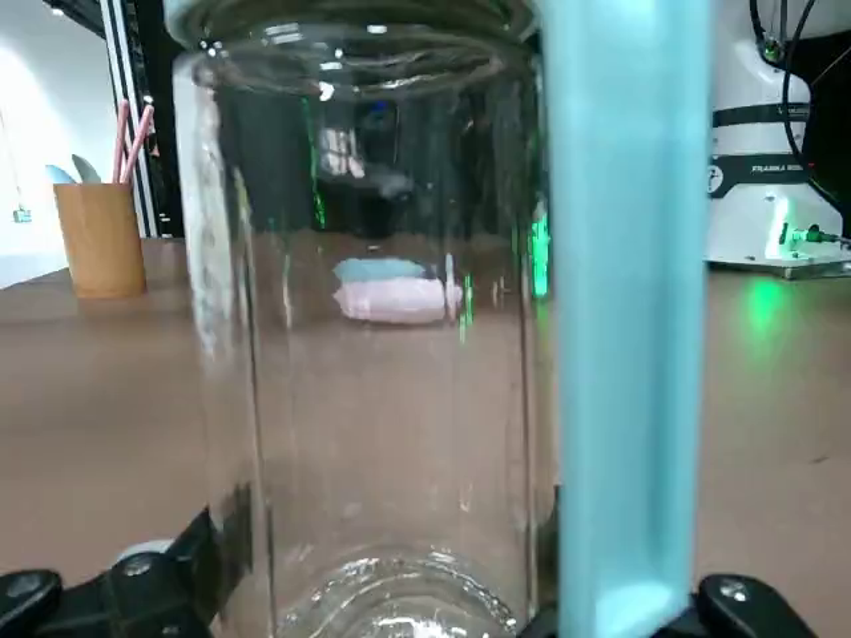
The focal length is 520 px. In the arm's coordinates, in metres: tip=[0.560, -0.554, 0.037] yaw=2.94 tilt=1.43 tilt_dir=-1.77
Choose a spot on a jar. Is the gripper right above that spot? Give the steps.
Jar: at (386, 334)
Going straight down, the gripper lands at: (406, 598)
Offset right in the picture: about 0.003 m
Offset up in the picture: about -0.038 m, ignoring height (the point only appears above the landing spot because of the viewpoint)
Picture right, in the arm's axes = (cos(yaw), sin(yaw)) = (cos(2.94), sin(2.94)) = (-0.980, 0.200)
Picture up, in the arm's axes = (-sin(yaw), cos(yaw)) = (-0.200, -0.980)
Move = offset right * picture right + offset up * picture up = 0.003 * (-0.980, 0.200) + (-0.038) * (-0.200, -0.980) = (0.005, 0.038) m
New position = tip + move = (0.560, -0.554) + (0.005, 0.038) = (0.565, -0.516) m
Length of the move = sqrt(0.005^2 + 0.038^2) = 0.038 m
Lined up (within 0.02 m)? 0.038 >= 0.02, so no
